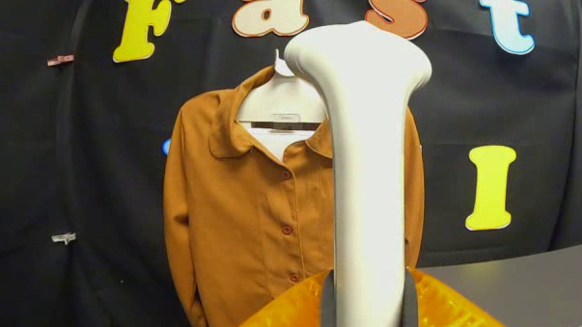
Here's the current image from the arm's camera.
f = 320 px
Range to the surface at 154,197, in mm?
905 mm
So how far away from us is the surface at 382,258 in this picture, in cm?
11.2 cm
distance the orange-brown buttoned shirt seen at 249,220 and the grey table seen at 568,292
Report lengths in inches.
22.7 in
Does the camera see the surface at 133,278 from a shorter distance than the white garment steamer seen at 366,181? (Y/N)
N
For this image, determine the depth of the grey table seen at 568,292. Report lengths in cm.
35.0 cm
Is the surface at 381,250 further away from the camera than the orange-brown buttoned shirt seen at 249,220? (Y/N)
N
